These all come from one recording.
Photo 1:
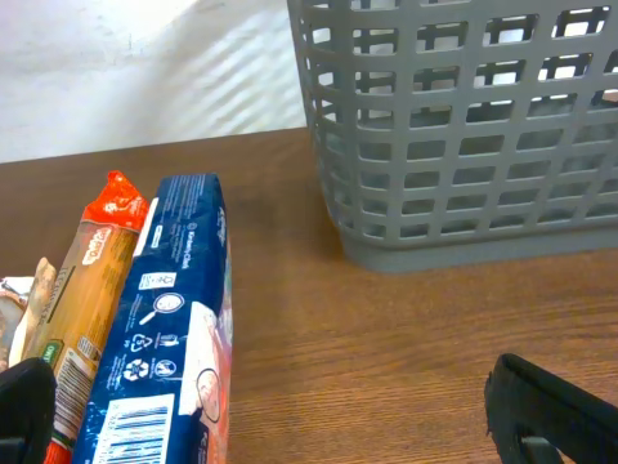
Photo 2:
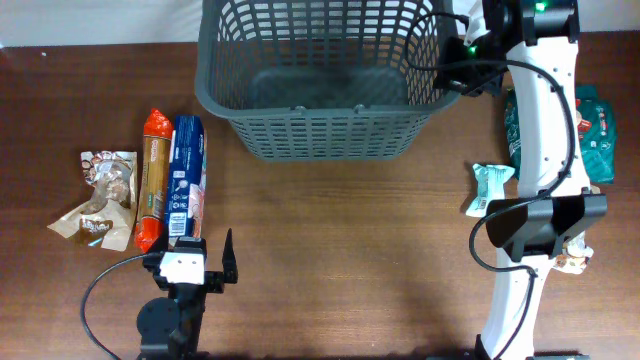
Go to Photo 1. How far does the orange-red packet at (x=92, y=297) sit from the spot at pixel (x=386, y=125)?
22 cm
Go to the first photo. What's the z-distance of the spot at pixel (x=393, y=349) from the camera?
29 cm
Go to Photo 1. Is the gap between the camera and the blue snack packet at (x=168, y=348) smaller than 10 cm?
no
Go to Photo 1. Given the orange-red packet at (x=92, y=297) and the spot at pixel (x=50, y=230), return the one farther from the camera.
the spot at pixel (x=50, y=230)
